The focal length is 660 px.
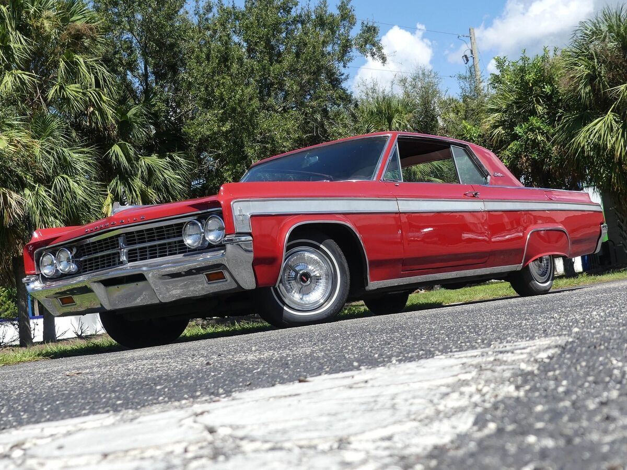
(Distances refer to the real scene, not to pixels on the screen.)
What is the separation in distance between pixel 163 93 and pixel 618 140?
978 cm

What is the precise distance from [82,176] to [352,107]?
31.8 feet

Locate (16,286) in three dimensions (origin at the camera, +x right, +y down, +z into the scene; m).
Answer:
(-5.06, 0.88, 11.19)

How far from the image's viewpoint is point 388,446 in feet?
3.78

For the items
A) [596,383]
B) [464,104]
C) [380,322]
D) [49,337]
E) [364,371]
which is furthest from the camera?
[464,104]

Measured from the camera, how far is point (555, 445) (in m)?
1.07

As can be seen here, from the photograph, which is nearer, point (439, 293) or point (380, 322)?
point (380, 322)

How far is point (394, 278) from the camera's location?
4.76m

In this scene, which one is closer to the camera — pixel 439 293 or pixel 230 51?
pixel 439 293

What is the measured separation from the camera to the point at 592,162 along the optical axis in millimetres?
12297

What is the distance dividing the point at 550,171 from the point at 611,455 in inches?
562

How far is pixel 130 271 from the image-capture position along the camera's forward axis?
13.5ft

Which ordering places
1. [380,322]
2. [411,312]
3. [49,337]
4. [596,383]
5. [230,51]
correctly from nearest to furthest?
1. [596,383]
2. [380,322]
3. [411,312]
4. [49,337]
5. [230,51]

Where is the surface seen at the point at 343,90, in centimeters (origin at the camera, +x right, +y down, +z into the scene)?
(82, -402, 1827)

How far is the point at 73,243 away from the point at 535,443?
407cm

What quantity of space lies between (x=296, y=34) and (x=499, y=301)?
43.2 ft

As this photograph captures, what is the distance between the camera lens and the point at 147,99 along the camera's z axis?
569 inches

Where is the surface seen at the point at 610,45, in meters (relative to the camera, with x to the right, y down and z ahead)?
(5.49, -3.50, 12.14)

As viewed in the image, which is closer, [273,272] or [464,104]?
[273,272]

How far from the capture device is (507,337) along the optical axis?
7.78 feet

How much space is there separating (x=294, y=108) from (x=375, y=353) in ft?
49.5

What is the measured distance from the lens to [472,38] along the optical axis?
2670 centimetres

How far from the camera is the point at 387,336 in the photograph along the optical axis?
9.55 feet
